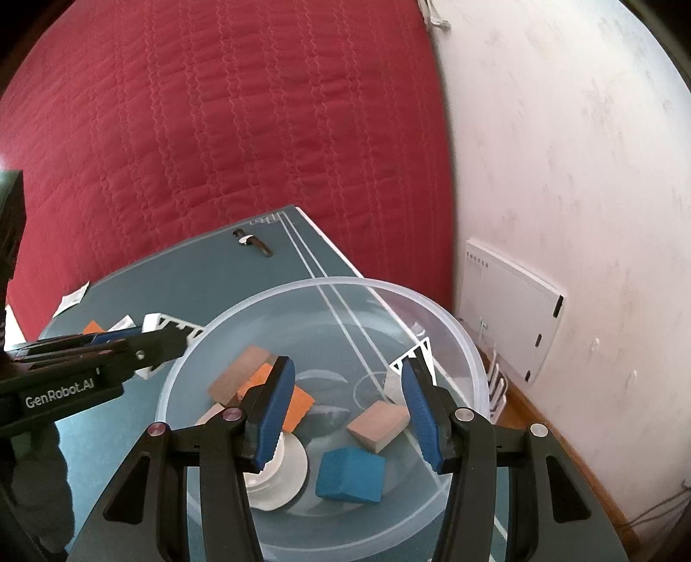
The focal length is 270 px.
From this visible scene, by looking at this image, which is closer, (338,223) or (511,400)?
(338,223)

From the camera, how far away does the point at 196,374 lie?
18.6 centimetres

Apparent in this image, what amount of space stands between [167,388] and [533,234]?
0.778 meters

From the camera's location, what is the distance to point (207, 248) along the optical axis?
19.36 inches

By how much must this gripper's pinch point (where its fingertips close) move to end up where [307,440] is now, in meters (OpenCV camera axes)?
(-0.027, 0.062, 0.028)

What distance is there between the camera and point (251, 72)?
446mm

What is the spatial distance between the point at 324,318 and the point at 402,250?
2.032 ft

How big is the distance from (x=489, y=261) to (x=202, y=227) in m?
0.833

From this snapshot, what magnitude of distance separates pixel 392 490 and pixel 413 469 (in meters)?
0.019

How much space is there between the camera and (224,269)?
391 millimetres

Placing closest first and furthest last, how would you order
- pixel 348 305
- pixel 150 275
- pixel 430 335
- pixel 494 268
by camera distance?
pixel 430 335
pixel 348 305
pixel 150 275
pixel 494 268

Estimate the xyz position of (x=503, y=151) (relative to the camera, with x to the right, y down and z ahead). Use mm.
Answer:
(417, -378, 545)

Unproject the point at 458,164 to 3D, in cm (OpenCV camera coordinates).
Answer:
(36.3, -41.7, 73.7)

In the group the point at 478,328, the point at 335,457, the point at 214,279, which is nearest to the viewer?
the point at 335,457

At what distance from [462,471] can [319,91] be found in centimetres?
72.5

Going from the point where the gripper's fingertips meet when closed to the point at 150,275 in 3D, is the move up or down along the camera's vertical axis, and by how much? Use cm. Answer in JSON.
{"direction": "up", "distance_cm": 7.3}

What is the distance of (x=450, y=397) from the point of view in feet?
0.275

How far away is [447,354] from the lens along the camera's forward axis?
17.2cm

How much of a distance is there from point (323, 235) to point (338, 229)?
285 mm

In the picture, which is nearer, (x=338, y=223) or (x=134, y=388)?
(x=134, y=388)

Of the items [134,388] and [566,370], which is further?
[566,370]

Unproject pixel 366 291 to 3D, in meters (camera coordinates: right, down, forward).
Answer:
(0.018, -0.002, 0.240)

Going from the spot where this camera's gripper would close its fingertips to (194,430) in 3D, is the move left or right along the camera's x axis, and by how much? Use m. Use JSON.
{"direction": "left", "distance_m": 0.051}

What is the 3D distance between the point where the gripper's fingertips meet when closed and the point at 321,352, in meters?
0.097

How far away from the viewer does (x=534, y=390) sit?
0.679 m

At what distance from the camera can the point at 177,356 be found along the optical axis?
0.436 ft

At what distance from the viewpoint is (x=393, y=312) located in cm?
22.9
